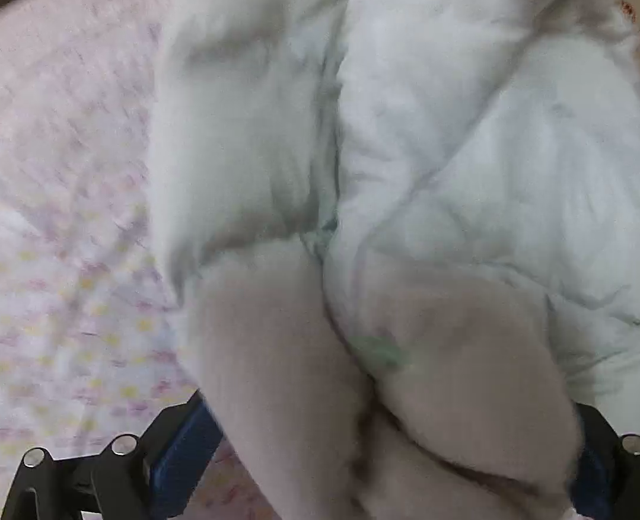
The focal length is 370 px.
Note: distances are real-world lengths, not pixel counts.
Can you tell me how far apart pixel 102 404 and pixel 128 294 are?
0.131 feet

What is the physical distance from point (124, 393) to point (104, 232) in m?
0.06

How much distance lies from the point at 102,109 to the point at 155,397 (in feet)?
0.42

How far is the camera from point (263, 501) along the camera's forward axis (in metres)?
0.11

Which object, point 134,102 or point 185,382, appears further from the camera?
point 134,102

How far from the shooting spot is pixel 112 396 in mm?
102

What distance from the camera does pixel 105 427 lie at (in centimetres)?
9.6

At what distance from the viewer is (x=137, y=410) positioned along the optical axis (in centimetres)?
10.4

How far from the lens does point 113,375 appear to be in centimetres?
10.5

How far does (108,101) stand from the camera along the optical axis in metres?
0.14

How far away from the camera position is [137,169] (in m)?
0.14

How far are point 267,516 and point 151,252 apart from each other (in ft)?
0.34

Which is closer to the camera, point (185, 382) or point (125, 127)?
point (185, 382)

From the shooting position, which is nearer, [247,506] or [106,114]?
[247,506]

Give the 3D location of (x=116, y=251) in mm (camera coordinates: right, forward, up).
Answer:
(-77, 122, 4)

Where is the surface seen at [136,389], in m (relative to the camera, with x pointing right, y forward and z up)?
(-0.064, 0.107, -0.042)

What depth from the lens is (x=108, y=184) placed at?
13.0 centimetres
